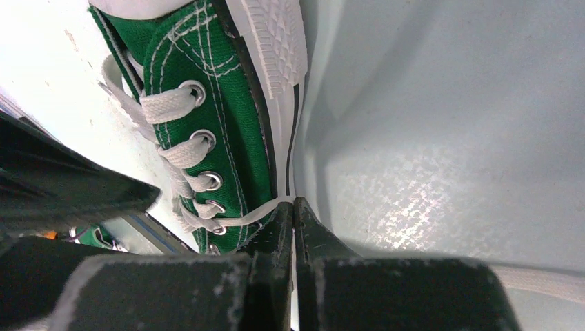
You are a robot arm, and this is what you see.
When you look at this picture and think about how far things are from the camera, which would you say is nearer, the spot at (232, 174) or the spot at (163, 172)?
A) the spot at (163, 172) B) the spot at (232, 174)

B

When you look at this picture and think about how far things are from the camera, which would you say is nearer, the spot at (538, 47) or the spot at (25, 50)?
A) the spot at (538, 47) B) the spot at (25, 50)

A

When you look at this picture and think about how far things are from the camera, which would you say is nearer, the spot at (175, 155) or the spot at (192, 194)?
A) the spot at (175, 155) B) the spot at (192, 194)

A

In this photo, does the spot at (459, 98) lie less than 13 centimetres from the point the shot was taken from?
A) No B) Yes

B

Distance from the spot at (538, 47) to the spot at (163, 172)?
A) 10.1 centimetres B) 29.1 centimetres C) 17.2 centimetres D) 6.0 centimetres

B

